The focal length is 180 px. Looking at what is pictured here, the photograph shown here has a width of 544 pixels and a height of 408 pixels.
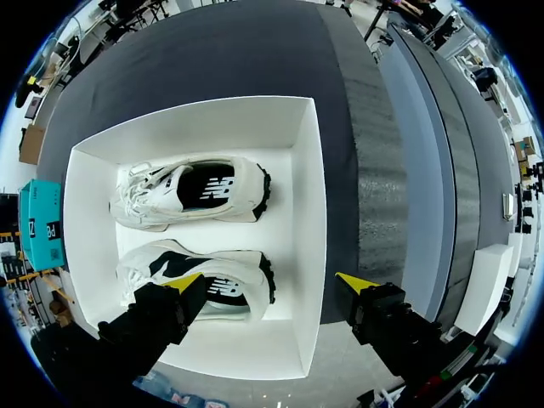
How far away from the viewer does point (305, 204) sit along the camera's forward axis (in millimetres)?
202

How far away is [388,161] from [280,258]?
276mm

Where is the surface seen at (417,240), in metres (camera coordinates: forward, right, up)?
(0.291, 0.322, -0.069)

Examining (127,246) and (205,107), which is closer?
(205,107)

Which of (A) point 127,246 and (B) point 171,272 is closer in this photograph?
(B) point 171,272

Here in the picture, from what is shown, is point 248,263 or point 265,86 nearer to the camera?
point 248,263

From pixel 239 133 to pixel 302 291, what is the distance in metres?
0.224

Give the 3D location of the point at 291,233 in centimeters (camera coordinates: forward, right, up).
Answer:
(28.1, 3.3, -3.9)

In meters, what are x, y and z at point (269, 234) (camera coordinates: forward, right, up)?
(0.281, -0.001, -0.040)

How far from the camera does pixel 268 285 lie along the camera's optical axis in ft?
0.697

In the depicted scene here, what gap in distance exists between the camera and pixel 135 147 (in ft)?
0.713

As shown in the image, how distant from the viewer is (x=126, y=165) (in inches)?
11.06

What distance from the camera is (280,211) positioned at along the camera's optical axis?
11.10 inches

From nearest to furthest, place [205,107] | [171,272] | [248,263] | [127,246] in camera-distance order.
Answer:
[205,107] < [171,272] < [248,263] < [127,246]

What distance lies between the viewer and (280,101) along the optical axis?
15.0cm

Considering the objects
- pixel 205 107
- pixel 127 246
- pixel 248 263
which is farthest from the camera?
pixel 127 246

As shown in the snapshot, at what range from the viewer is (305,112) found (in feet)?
0.539

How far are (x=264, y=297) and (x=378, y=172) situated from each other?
0.287m

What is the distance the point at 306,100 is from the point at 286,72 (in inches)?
8.98

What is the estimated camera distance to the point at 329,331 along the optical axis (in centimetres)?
28.6

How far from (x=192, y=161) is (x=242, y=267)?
14.6cm

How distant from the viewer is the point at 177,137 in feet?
0.696

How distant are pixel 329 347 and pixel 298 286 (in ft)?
0.696
